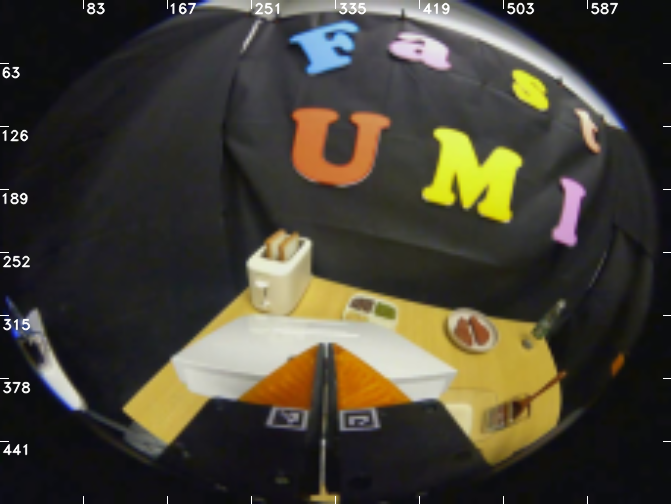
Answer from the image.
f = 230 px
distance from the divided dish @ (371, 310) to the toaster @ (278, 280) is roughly 0.279 m
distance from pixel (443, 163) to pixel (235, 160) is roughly 0.698 m
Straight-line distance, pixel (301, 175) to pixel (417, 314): 0.616 m.
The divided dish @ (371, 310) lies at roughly 0.597 m from the camera.
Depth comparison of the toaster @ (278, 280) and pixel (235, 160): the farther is pixel (235, 160).
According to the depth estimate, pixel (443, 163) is 0.588 m from the camera.
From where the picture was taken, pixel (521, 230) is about 0.580 m away.
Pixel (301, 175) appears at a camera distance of 0.690 m.
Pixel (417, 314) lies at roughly 0.613 m from the camera.
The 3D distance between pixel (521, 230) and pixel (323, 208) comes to 0.706 m.
